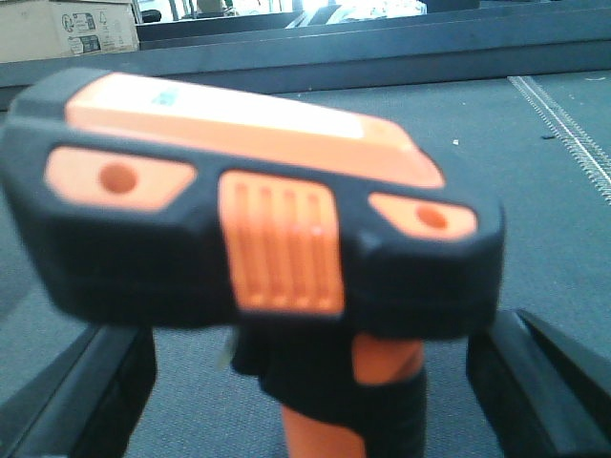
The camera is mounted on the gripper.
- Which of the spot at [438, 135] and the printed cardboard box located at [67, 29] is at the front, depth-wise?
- It's the spot at [438, 135].
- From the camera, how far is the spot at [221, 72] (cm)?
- 71.4 centimetres from the camera.
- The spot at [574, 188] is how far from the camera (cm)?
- It's 39.5 centimetres away.
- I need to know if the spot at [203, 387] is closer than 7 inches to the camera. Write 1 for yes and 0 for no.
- 0
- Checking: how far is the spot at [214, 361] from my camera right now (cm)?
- Its depth is about 27.6 centimetres.
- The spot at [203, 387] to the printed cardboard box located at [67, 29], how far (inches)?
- approx 32.8 inches
